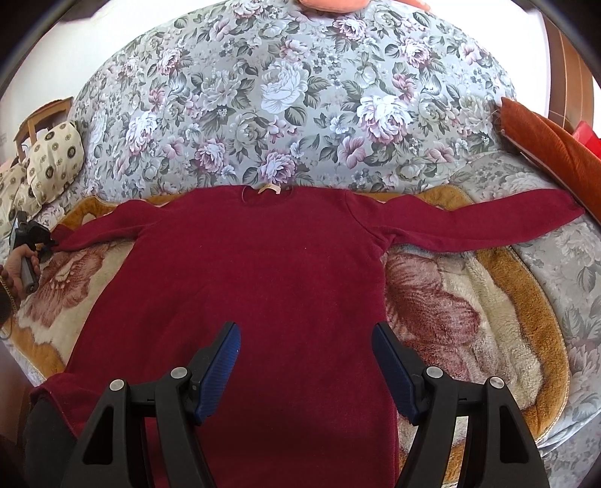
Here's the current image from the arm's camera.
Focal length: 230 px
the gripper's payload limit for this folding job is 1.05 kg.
### Does point (185, 230) appear closer to the camera than the floral sofa at (301, 94) in this picture?
yes

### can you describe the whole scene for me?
a deep red long-sleeved top is spread out flat over a fluffy tan and cream blanket on a floral sofa. cushions sit at the sides, and a hand on the left is holding a dark device near one sleeve. two black gripper jaws with blue pads reach in from the bottom.

### From where this photo was taken, how far away is point (204, 214)? Reply in plain English.
Maybe 36.1 cm.

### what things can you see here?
there's a dark red long-sleeved top, a fluffy patterned blanket, a floral sofa, some cushions, a hand holding a dark device, and black gripper jaws with blue pads.

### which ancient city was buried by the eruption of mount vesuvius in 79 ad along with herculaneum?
pompeii

### If you measured straight from point (362, 329) to the floral sofa at (301, 94) with a ruler, what would you get? Reply in plain English.
Approximately 46.3 cm.

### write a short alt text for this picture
a dark red long-sleeved top laid out on a blanket-covered floral sofa, seen between two black gripper jaws.

### How far does point (283, 432) lie from the point of view of this shot? Reply in plain English.
13.2 cm from the camera.

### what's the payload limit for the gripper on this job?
the payload limit is 1.05 kg.

